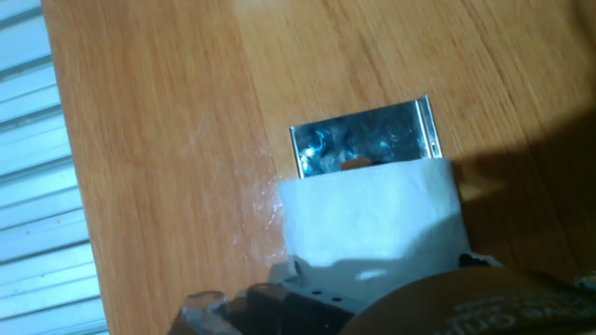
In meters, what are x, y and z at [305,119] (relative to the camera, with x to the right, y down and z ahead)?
(0.001, -0.039, 0.320)

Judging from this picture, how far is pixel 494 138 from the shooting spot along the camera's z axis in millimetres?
297

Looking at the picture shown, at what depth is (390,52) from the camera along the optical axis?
12.26 inches

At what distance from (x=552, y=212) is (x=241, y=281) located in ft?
0.742

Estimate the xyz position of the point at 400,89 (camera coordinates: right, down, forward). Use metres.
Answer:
(0.071, -0.059, 0.309)

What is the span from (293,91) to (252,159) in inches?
2.40

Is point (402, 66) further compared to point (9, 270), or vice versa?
point (9, 270)

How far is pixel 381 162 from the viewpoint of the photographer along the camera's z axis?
1.001ft

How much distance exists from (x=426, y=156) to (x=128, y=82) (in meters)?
0.244

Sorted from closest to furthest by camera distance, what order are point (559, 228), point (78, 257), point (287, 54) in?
point (559, 228)
point (287, 54)
point (78, 257)

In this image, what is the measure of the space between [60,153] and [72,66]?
0.074 metres

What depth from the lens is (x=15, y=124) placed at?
0.364 meters

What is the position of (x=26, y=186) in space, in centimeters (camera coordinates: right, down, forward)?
(-23.6, 1.4, 36.0)

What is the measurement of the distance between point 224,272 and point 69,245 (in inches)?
5.39

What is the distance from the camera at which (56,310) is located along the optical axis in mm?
350

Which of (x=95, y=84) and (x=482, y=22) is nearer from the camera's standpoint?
(x=482, y=22)

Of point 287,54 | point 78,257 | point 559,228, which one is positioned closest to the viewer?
point 559,228

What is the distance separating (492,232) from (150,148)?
0.265 meters

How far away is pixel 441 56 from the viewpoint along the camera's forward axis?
30.5 centimetres

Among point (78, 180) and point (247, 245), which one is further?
point (78, 180)

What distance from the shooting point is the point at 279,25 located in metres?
0.327

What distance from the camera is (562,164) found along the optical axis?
28.8cm

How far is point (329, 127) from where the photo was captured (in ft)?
1.029
